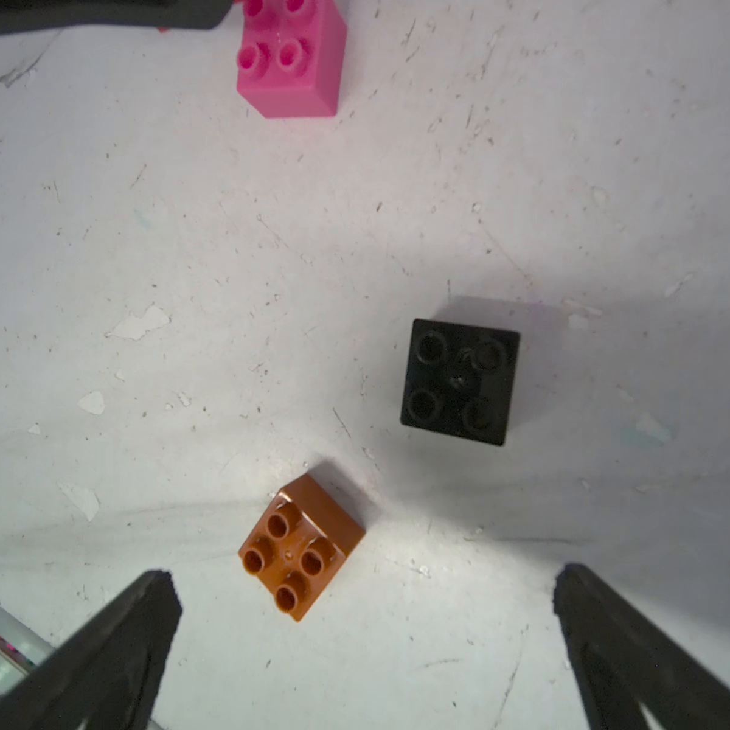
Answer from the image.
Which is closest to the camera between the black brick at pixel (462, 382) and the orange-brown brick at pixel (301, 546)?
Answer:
the black brick
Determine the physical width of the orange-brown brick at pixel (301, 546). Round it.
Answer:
3 centimeters
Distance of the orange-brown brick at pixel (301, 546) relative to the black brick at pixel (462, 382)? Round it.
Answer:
8 centimeters
